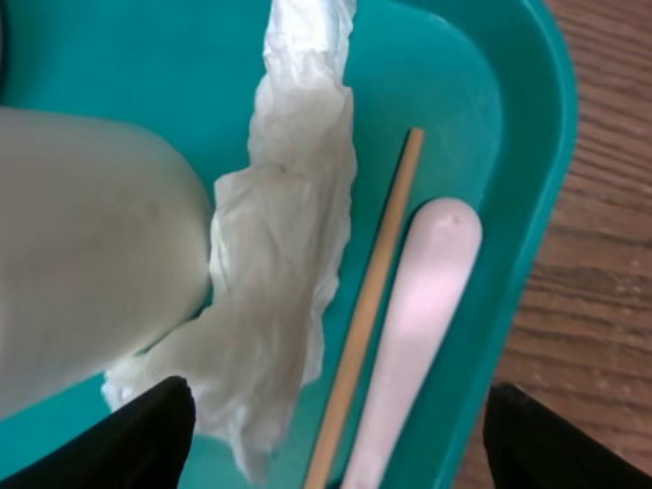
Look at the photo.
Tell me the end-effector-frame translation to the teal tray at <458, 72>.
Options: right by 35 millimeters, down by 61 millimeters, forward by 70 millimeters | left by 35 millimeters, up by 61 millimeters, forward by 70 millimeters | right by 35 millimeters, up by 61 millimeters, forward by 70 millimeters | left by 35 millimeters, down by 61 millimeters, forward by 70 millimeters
right by 35 millimeters, up by 61 millimeters, forward by 70 millimeters
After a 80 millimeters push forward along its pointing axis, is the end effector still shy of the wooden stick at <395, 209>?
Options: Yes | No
No
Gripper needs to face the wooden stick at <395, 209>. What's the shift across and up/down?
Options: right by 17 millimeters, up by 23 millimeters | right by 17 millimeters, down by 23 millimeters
right by 17 millimeters, up by 23 millimeters
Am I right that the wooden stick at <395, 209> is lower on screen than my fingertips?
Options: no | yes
no
